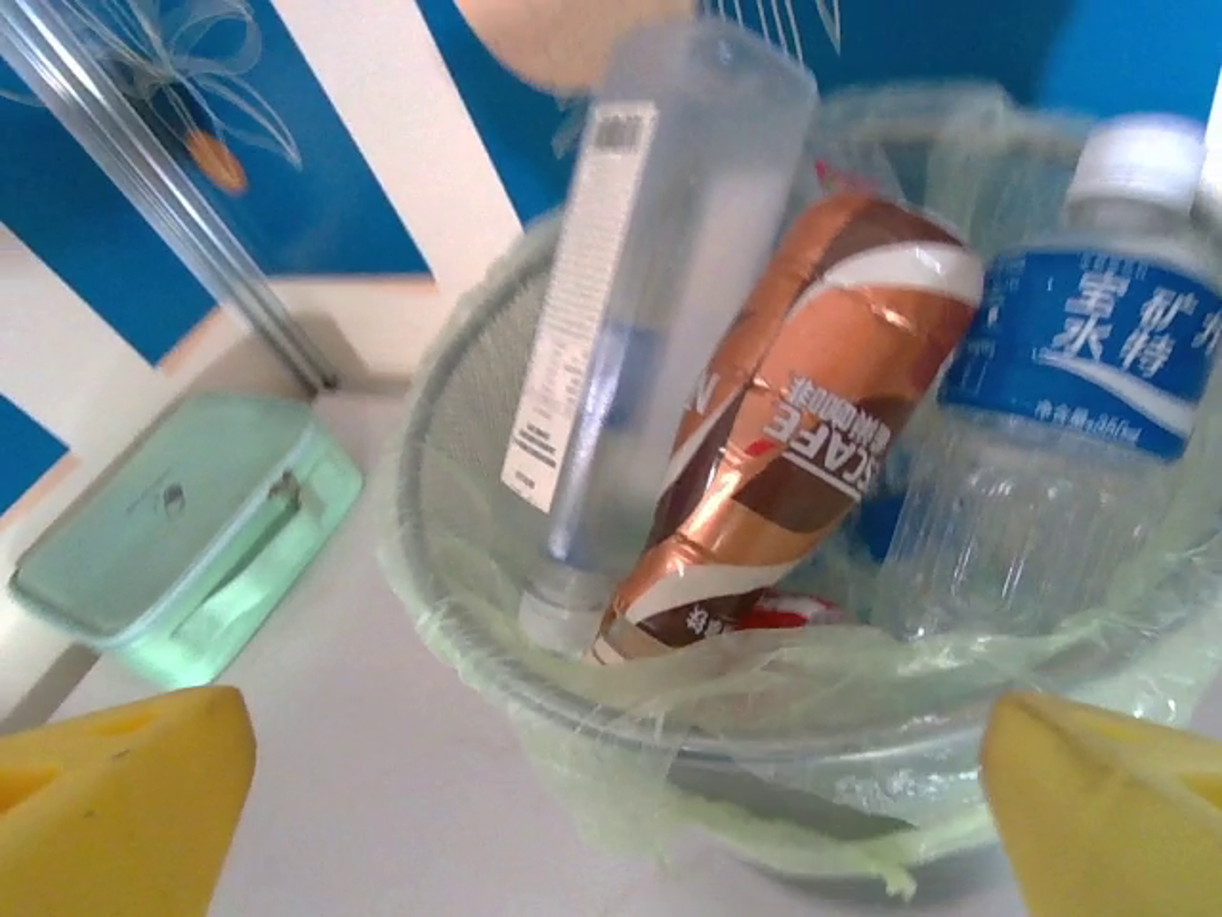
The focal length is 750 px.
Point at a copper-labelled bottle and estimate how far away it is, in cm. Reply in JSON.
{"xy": [802, 400], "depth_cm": 19.6}
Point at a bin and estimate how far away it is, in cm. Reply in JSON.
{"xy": [573, 726], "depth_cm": 17.3}
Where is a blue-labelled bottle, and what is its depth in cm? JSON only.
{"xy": [1070, 383], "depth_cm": 19.0}
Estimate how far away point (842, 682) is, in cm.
15.7
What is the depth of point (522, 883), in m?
0.429
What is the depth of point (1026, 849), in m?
0.086
